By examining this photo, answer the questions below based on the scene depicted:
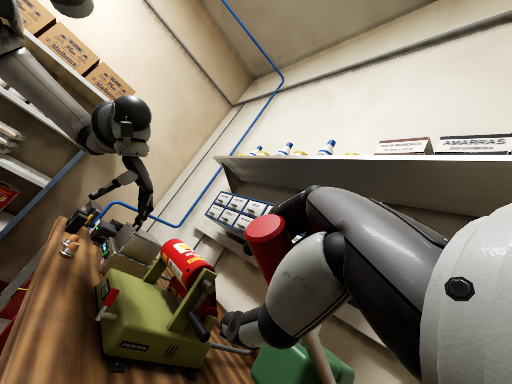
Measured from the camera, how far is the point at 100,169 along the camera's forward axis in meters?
1.919

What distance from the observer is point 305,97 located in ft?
5.444

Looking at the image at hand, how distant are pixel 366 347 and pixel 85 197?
2.227m

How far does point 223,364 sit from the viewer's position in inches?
25.56

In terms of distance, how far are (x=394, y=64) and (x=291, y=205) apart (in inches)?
60.47

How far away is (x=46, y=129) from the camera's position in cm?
167.6

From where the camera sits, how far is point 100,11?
1.784 metres

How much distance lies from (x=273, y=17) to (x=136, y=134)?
2.167 metres

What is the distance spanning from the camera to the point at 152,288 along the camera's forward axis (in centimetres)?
66.3

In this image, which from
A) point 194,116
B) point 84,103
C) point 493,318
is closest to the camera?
point 493,318

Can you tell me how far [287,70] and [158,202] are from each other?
192.1 cm

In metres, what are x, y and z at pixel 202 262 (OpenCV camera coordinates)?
(-0.135, 0.178, 0.549)

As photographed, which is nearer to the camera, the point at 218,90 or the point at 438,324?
the point at 438,324

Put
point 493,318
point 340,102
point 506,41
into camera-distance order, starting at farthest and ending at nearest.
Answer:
point 340,102 > point 506,41 > point 493,318

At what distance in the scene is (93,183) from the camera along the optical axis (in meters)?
1.900

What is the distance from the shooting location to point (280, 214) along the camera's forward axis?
140 mm

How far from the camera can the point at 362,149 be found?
101.0cm

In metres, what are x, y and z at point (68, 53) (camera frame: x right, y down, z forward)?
(-1.258, -0.929, 1.456)

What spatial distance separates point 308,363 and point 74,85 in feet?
7.329

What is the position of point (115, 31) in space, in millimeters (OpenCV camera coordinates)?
(-1205, -1377, 1861)

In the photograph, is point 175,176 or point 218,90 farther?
point 218,90

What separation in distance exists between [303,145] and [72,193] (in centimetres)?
192.0

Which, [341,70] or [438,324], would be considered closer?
[438,324]
